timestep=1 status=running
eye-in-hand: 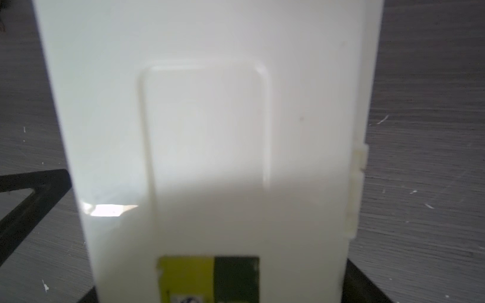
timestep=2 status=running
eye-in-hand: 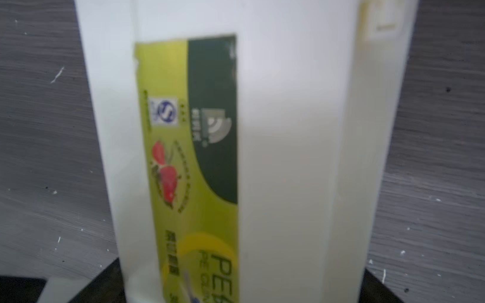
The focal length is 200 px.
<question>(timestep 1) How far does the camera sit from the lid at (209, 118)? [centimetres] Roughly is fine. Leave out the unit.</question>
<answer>5</answer>
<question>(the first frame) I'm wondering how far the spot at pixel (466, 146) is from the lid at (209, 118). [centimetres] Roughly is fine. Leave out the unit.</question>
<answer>25</answer>
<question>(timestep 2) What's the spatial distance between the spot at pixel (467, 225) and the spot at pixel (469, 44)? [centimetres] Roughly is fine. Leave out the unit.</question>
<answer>10</answer>
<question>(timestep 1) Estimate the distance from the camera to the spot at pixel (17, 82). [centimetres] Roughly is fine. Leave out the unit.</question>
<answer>35</answer>
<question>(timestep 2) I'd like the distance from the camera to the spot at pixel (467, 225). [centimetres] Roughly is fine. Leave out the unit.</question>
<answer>12</answer>
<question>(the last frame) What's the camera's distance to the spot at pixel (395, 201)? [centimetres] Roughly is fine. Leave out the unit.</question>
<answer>13</answer>
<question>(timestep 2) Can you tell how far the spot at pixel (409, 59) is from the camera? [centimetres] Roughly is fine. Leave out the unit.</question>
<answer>11</answer>
